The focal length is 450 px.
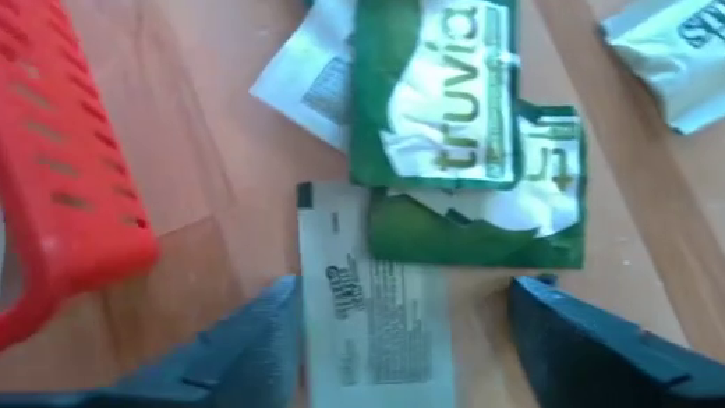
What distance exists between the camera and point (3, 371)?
0.11 meters

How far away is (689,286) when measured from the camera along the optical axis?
9.7 centimetres

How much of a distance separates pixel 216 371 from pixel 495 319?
6.3 cm

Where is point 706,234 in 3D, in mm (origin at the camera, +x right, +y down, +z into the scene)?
(76, 7, 98)

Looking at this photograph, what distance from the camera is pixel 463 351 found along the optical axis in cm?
10.0

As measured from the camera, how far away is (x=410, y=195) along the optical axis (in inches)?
3.88

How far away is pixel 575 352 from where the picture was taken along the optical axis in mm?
77

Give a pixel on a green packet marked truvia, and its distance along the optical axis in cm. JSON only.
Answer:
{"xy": [435, 88], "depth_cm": 9.7}

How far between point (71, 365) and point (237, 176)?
0.197ft

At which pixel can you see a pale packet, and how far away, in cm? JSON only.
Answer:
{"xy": [377, 329], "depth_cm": 10.1}

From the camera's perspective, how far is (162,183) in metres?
0.11

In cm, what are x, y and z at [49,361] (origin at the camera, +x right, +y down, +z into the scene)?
(-7.4, 3.7, 10.6)

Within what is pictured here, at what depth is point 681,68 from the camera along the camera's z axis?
0.10 m

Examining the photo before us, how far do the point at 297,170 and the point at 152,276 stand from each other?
0.139 ft

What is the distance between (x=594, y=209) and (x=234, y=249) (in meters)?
0.08

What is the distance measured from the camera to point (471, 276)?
10.1cm

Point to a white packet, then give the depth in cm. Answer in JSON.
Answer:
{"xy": [711, 34], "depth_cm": 9.7}
